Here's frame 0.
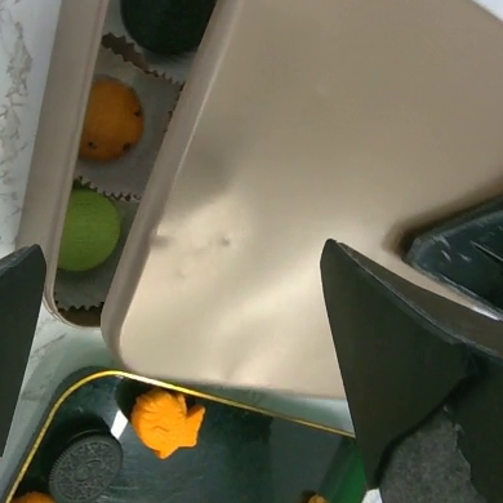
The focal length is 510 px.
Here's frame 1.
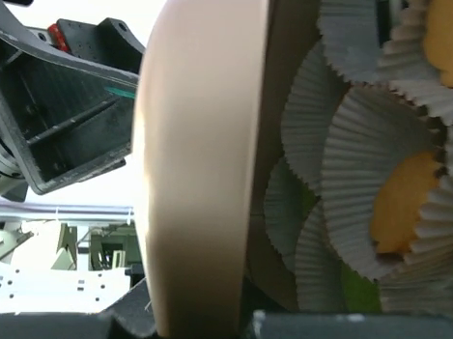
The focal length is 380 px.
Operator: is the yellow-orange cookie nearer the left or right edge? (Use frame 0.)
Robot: left
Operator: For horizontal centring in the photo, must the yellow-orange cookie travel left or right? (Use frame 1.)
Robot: left
